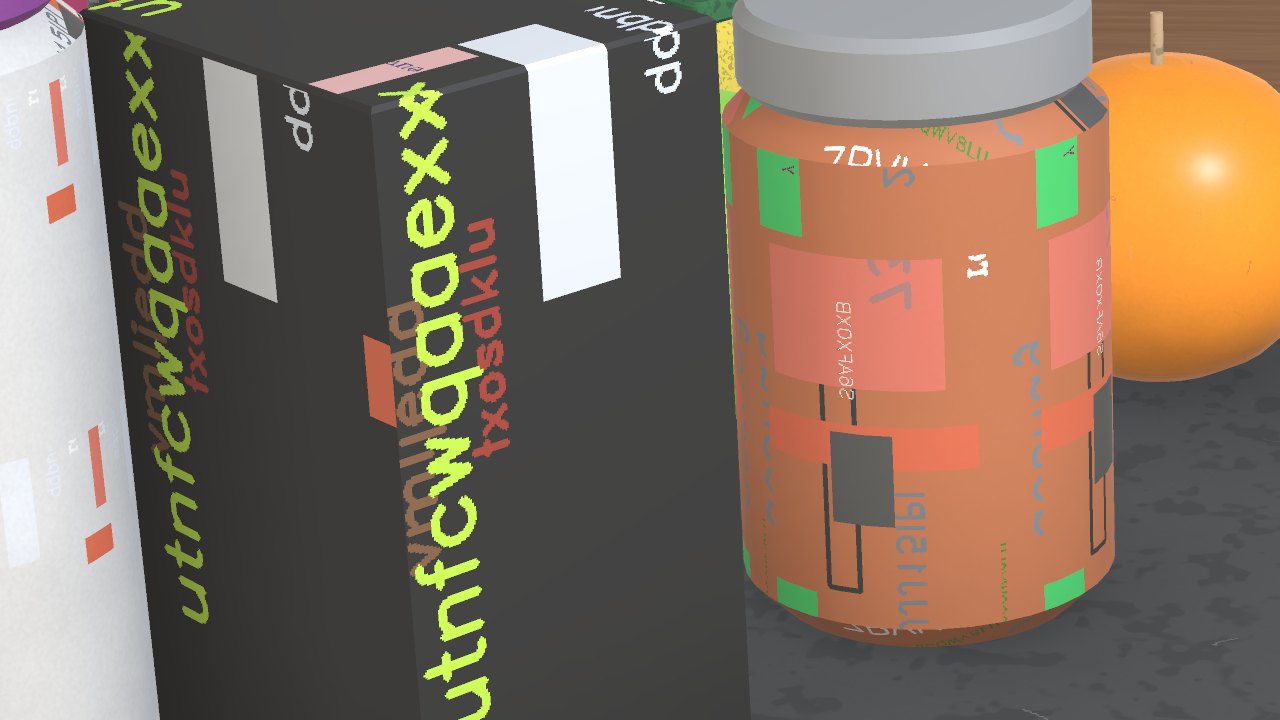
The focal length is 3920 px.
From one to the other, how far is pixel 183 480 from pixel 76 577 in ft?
0.092

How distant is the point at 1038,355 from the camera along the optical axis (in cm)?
64.8

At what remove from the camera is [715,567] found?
0.609 meters

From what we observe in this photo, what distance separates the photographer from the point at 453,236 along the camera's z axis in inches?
22.09

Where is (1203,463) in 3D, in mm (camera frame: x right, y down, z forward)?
(106, 19, 737)

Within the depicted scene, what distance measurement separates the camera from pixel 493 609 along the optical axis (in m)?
0.583

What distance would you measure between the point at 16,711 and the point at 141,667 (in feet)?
0.088

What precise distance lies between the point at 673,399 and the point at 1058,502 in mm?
93

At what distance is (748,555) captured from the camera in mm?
683

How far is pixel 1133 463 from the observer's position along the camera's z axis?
739 millimetres

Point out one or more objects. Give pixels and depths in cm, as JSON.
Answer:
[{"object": "jar", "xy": [921, 313], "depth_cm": 64.0}]

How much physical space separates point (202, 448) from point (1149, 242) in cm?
21.4

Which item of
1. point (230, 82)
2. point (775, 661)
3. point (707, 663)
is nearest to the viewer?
point (230, 82)

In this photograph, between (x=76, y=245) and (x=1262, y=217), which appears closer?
(x=76, y=245)

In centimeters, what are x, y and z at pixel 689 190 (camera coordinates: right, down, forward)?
(0.7, -2.5, 58.7)

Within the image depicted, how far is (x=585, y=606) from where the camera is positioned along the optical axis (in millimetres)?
594

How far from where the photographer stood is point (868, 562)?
25.89 inches

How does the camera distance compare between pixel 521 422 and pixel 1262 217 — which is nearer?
pixel 521 422
